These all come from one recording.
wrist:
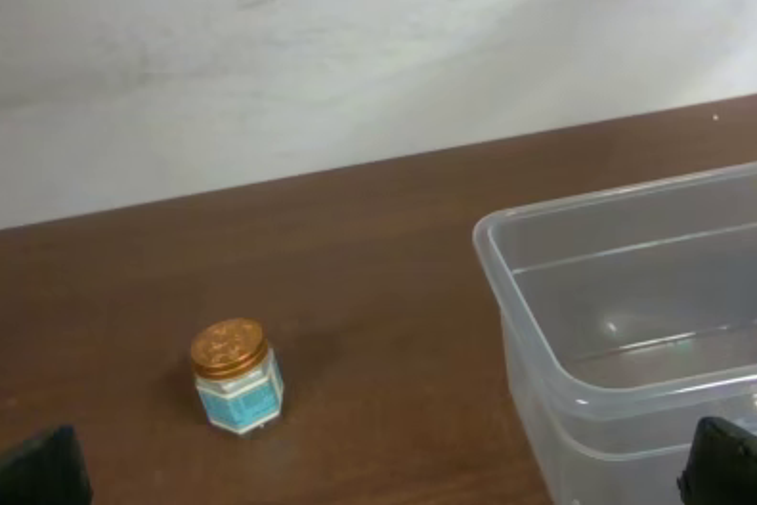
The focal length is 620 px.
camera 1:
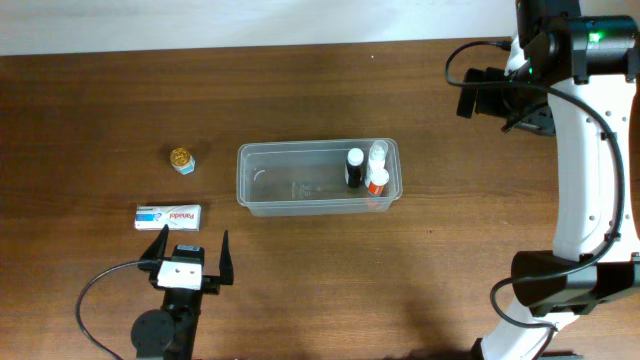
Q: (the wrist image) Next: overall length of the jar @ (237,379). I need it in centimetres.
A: ~5.8 centimeters
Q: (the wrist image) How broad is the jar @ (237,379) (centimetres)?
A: ~4.1 centimeters
